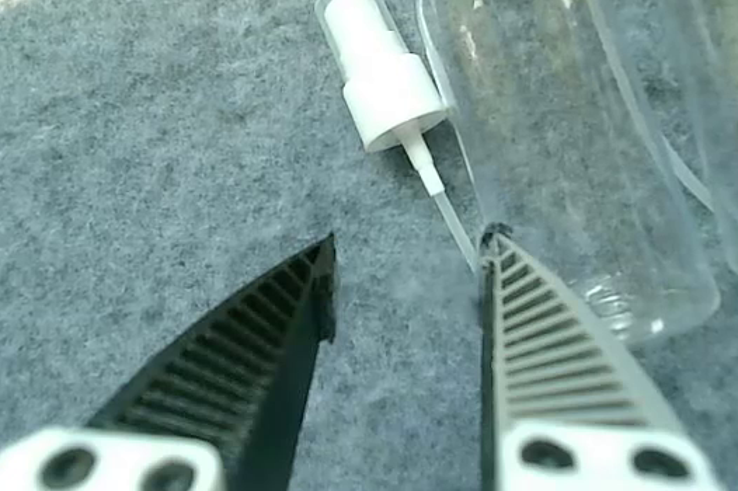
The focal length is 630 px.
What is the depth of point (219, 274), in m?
0.18
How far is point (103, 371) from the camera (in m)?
0.19
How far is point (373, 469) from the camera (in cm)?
16.9
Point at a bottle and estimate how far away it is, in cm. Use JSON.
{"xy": [560, 138], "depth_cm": 16.2}
